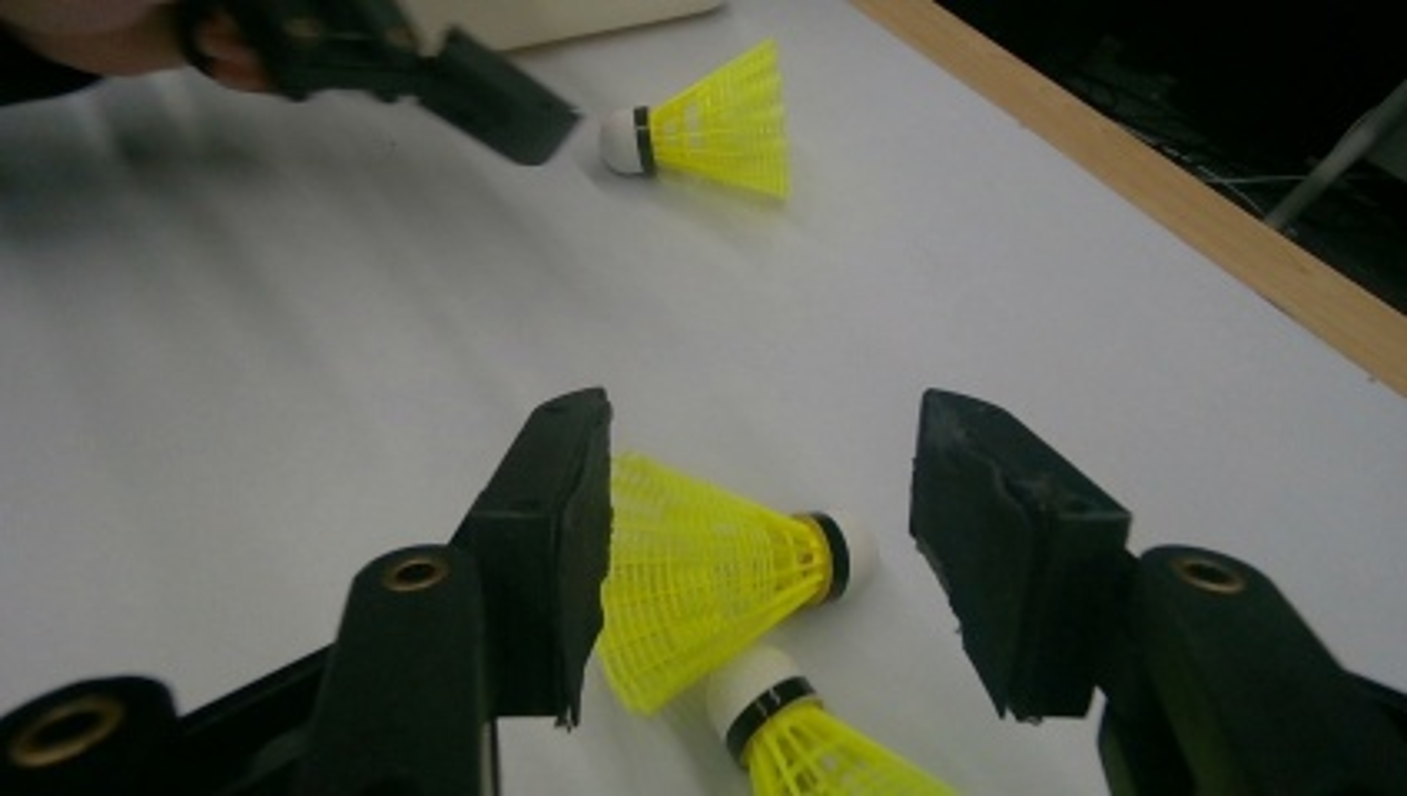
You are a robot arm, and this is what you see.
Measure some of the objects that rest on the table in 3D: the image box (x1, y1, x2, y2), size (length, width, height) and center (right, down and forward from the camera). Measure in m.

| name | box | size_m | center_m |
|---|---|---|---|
| yellow shuttlecock | [597, 454, 876, 713] | [0.077, 0.061, 0.027] | [0.003, 0.057, 0.199] |

